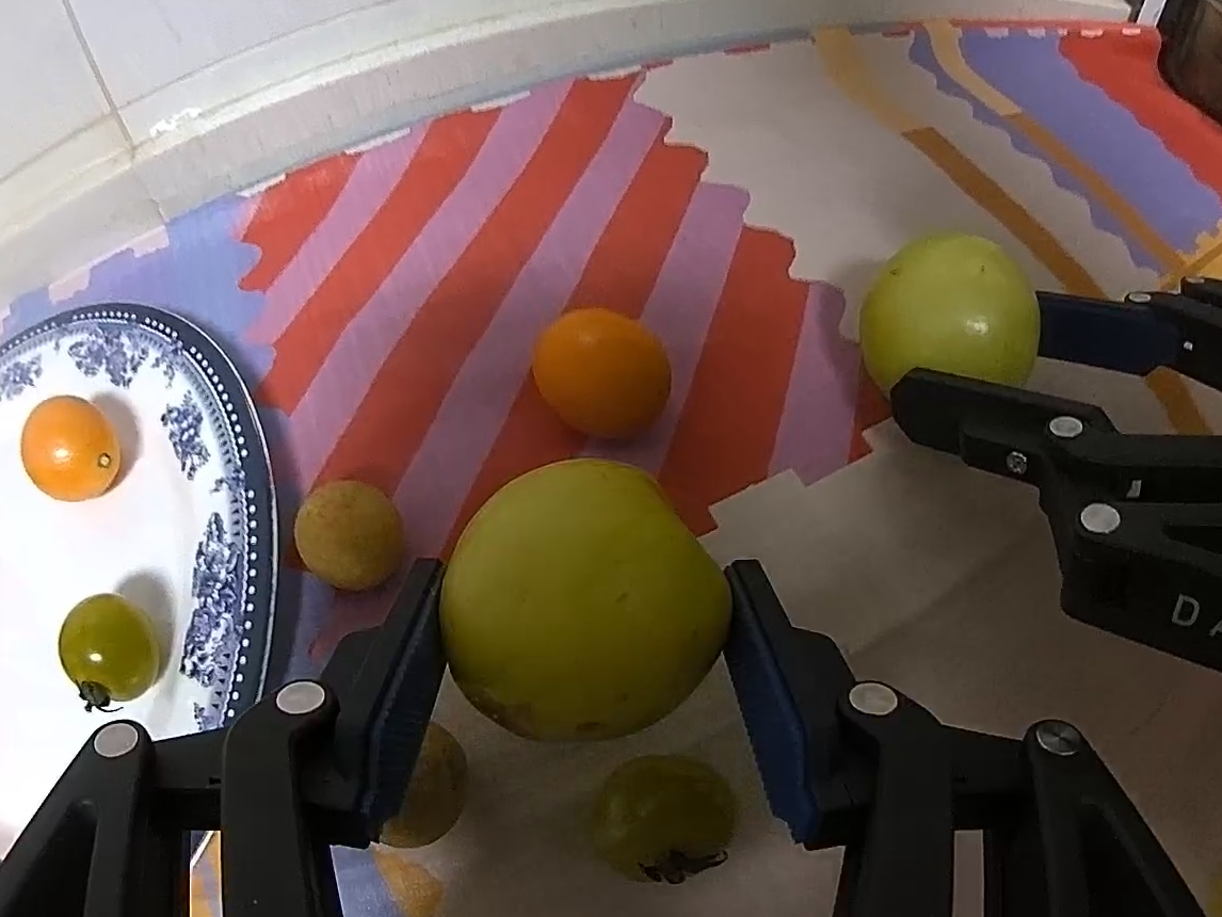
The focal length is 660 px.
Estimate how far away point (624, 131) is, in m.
0.246
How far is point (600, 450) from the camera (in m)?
0.171
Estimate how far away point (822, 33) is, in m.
0.274
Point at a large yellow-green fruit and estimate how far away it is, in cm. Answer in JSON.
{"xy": [583, 609], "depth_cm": 9.0}
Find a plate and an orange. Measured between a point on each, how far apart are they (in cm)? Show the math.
Plate: at (180, 537), depth ~ 15.1 cm
Orange: at (601, 369), depth ~ 15.6 cm
Gap across the image ~ 12.2 cm
Depth gap = 15.6 - 15.1 = 0.5 cm
Straight-line distance = sqrt(gap across the image**2 + depth gap**2) = sqrt(12.2**2 + 0.5**2) = 12.2 cm
